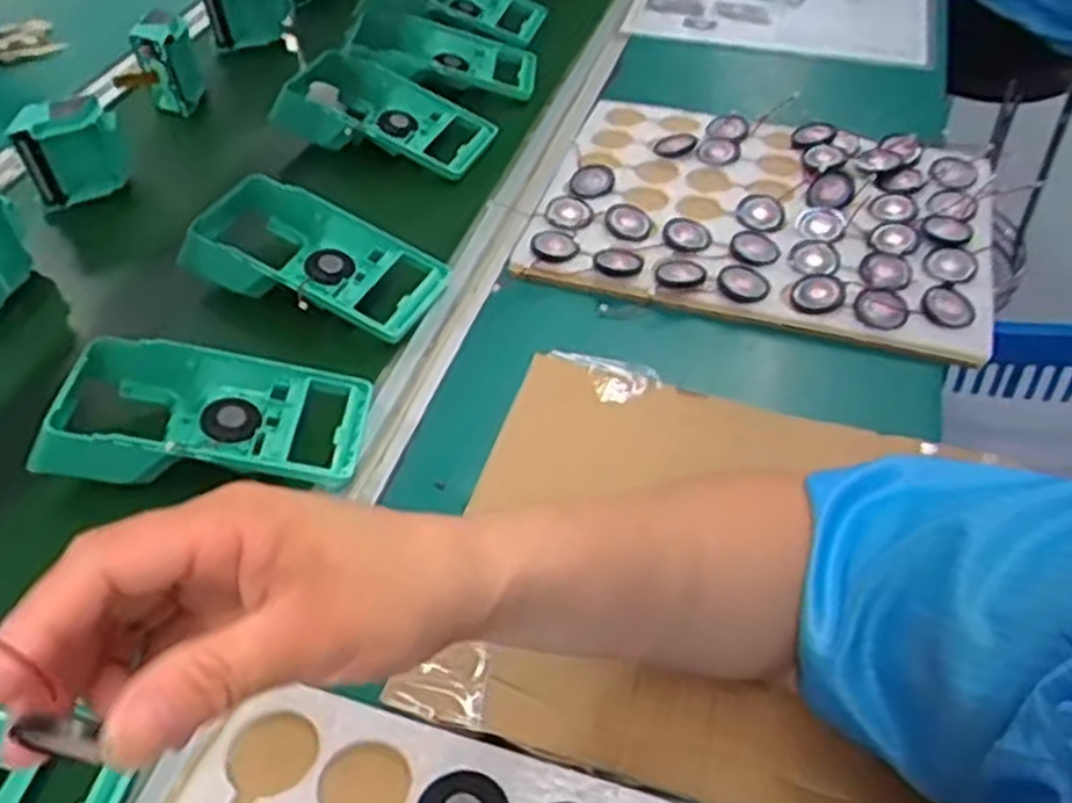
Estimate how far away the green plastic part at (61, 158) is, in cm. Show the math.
Endpoints: (52, 101), (84, 203)
Physical size ≈ 8.7 cm
Size in pixels = √((84 - 52)² + (203 - 101)²) = 107 px
Focal length ≈ 910 px
Distance from the camera = focal length × physical size / size in pixels = 910 × 8.7 / 107 = 74.0 cm
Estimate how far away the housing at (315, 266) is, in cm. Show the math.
Endpoints: (198, 215), (436, 299)
Physical size ≈ 18.1 cm
Size in pixels = √((436 - 198)² + (299 - 215)²) = 252 px
Distance from the camera = focal length × physical size / size in pixels = 910 × 18.1 / 252 = 65.4 cm
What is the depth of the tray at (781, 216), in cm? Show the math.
Endpoints: (535, 207), (995, 297)
Physical size ≈ 35.1 cm
Size in pixels = √((995 - 535)² + (297 - 207)²) = 469 px
Distance from the camera = focal length × physical size / size in pixels = 910 × 35.1 / 469 = 68.1 cm
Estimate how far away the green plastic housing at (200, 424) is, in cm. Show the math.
Endpoints: (49, 406), (366, 420)
Physical size ≈ 18.7 cm
Size in pixels = √((366 - 49)² + (420 - 406)²) = 317 px
Distance from the camera = focal length × physical size / size in pixels = 910 × 18.7 / 317 = 53.7 cm
